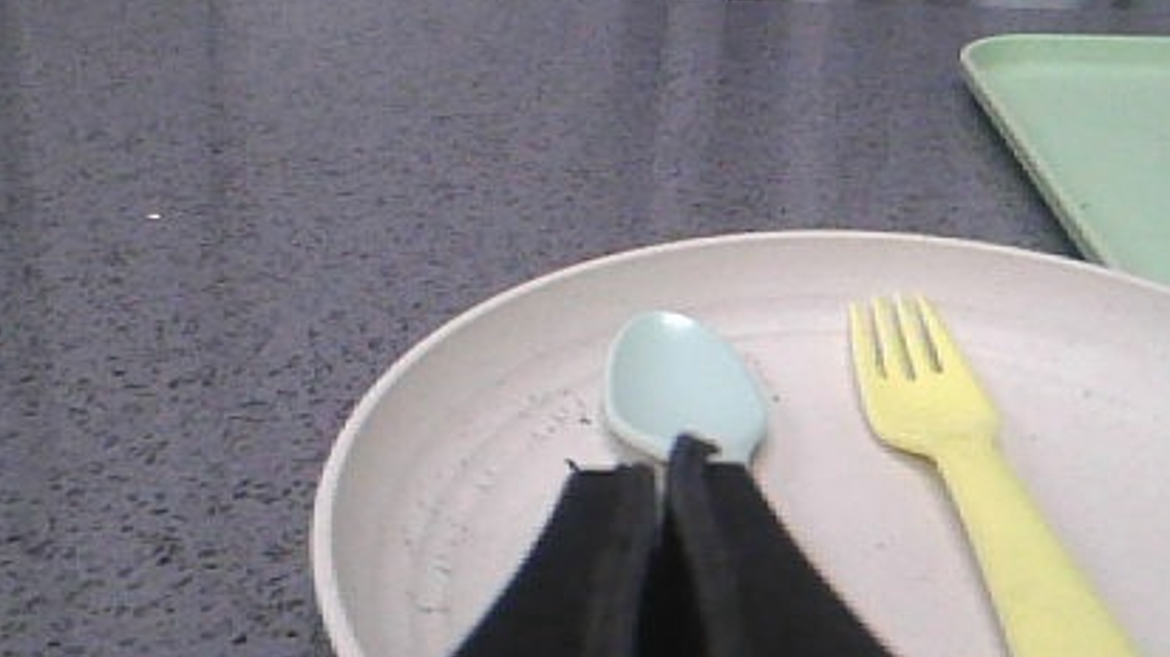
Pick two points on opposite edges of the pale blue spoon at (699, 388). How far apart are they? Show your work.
Actual size ≈ 3.4 cm
Endpoints: (605, 386), (763, 390)
Size in the image = √((763 − 605)² + (390 − 386)²) = 158 px
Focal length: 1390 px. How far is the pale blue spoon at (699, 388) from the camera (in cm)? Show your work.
Depth = focal length × actual size ÷ size in the image = 1390 × 3.4 ÷ 158 = 29.9 cm
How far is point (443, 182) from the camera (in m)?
0.424
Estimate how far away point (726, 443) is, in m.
0.278
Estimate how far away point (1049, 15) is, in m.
0.635
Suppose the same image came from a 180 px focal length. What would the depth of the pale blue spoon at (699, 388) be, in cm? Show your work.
Depth = focal length × actual size ÷ size in the image = 180 × 3.4 ÷ 158 = 3.9 cm
